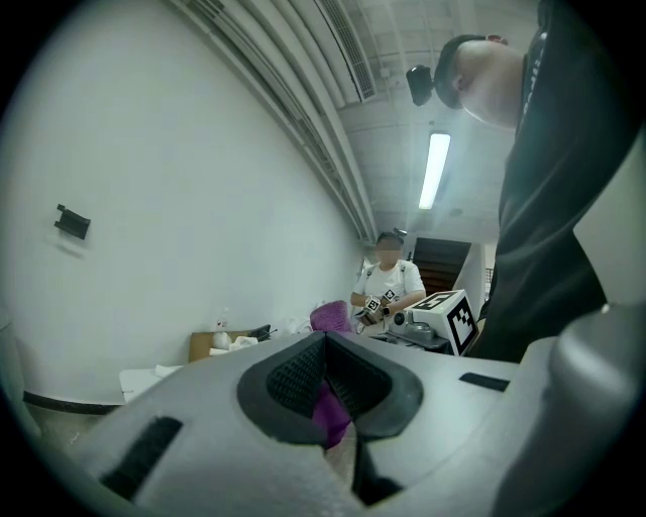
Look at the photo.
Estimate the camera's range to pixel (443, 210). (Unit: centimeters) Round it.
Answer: 200
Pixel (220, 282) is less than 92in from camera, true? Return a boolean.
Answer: True
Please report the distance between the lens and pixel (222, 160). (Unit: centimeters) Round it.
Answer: 81
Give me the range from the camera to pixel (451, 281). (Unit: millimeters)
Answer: 3129
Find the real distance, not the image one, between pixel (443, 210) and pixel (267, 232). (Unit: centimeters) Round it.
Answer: 256
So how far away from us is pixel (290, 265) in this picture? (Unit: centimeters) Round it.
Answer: 157
